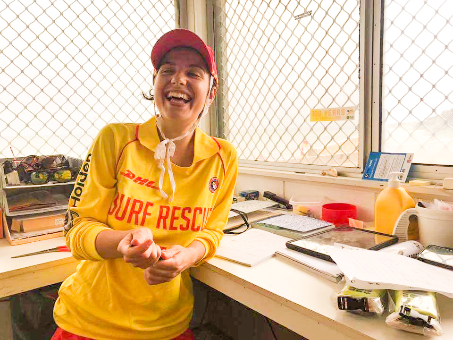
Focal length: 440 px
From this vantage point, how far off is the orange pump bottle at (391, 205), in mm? 1219
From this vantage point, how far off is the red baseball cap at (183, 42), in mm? 1139
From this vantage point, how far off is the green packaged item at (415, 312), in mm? 796
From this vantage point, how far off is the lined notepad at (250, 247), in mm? 1213
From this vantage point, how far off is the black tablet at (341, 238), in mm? 1197
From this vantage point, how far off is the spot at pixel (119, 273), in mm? 1096
